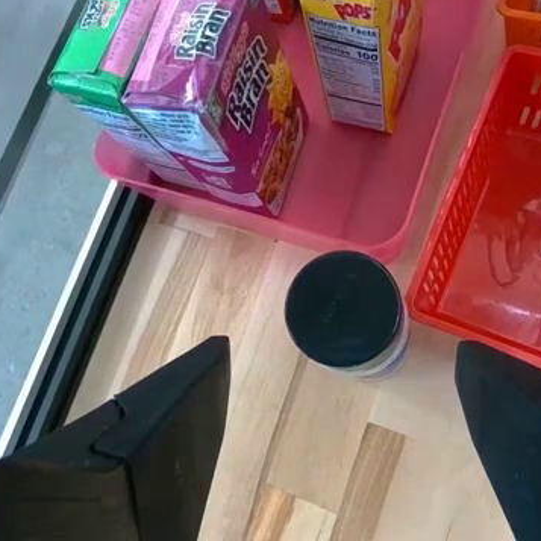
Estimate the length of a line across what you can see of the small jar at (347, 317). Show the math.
True size ~ 4.4 cm
Edges: (332, 369), (366, 256)
Apparent size = sqrt((366 - 332)**2 + (369 - 256)**2) = 118 px
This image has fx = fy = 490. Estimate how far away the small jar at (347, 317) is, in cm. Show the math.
Depth = focal length * true size / apparent size = 490 * 4.4 / 118 = 18.3 cm
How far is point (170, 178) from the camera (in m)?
0.29
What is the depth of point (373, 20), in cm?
21.6
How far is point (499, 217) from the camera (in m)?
0.29
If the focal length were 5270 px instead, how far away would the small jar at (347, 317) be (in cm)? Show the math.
Depth = focal length * true size / apparent size = 5270 * 4.4 / 118 = 196.5 cm
